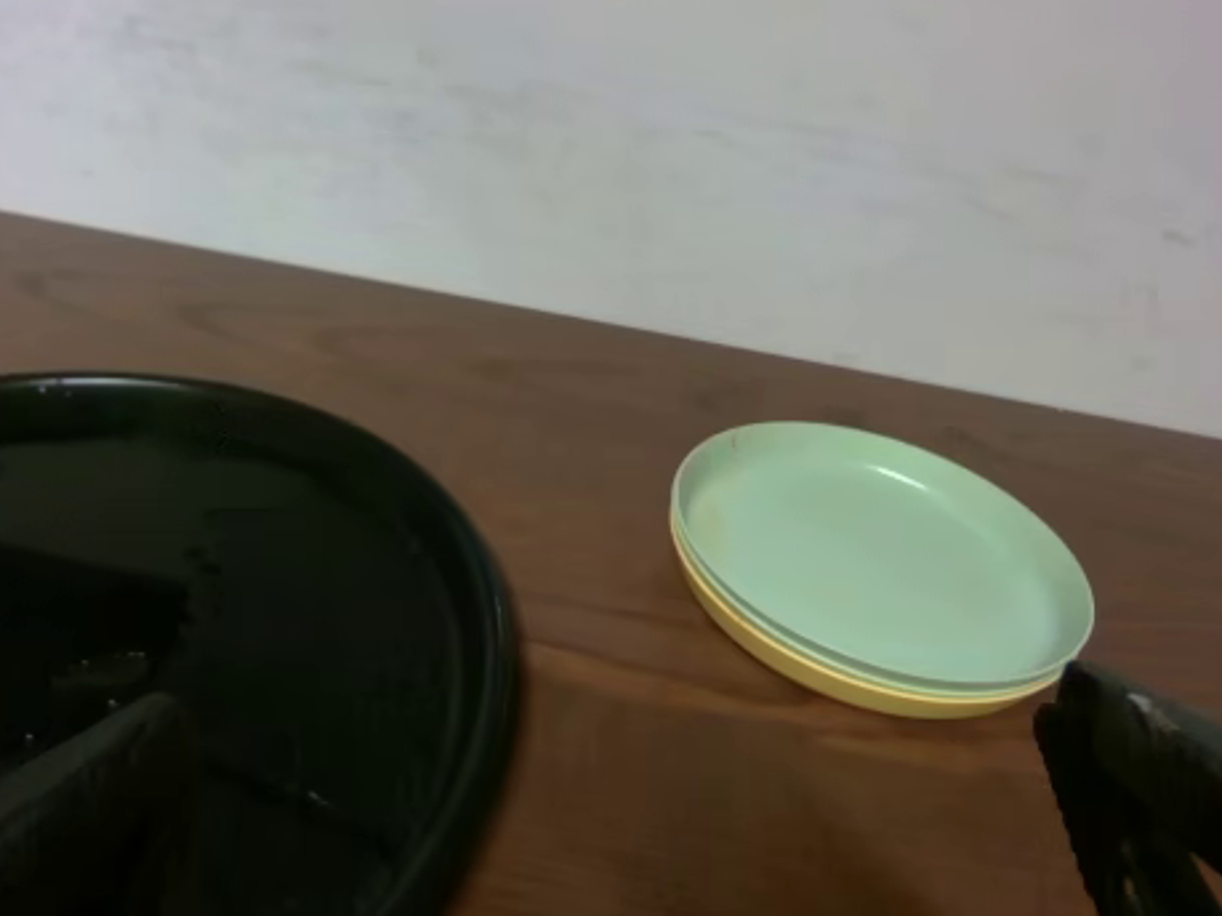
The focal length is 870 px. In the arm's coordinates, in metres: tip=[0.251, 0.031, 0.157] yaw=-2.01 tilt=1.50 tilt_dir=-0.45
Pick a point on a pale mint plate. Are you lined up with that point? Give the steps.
Pale mint plate: at (898, 568)
Spot straight below the gripper: below the picture
Offset right in the picture ≈ 0.162 m
Offset up in the picture ≈ 0.260 m
Picture right, in the arm's axes = (cos(yaw), sin(yaw)) = (cos(-2.01), sin(-2.01)) = (-0.425, -0.905)
Picture up, in the arm's axes = (-sin(yaw), cos(yaw)) = (0.905, -0.425)
Move = offset right * picture right + offset up * picture up = 0.162 * (-0.425, -0.905) + 0.260 * (0.905, -0.425) = (0.166, -0.257) m
Goal = tip + move = (0.251, 0.031) + (0.166, -0.257) = (0.417, -0.226) m
Length of the move = sqrt(0.166^2 + (-0.257)^2) = 0.306 m
Lined up (within 0.02 m)? 0.306 >= 0.02, so no
